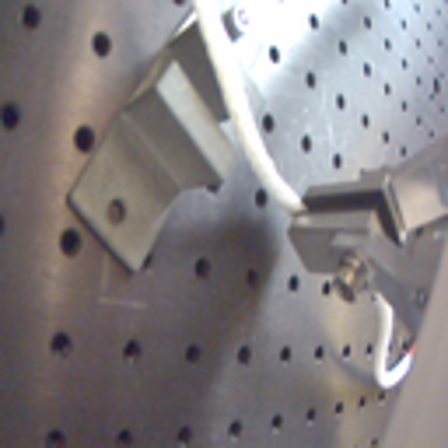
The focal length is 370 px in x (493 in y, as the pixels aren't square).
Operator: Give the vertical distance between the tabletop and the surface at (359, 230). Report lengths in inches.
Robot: 2.0 in
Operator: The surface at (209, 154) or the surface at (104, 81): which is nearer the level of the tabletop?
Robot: the surface at (104, 81)
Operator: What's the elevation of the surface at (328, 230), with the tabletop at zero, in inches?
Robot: 1.5 in
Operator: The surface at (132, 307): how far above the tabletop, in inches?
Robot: 0.0 in
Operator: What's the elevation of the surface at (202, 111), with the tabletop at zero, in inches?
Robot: 1.1 in
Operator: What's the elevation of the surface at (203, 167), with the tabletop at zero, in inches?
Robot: 0.9 in
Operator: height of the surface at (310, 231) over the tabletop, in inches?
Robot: 1.2 in
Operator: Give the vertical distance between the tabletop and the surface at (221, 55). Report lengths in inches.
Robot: 1.3 in
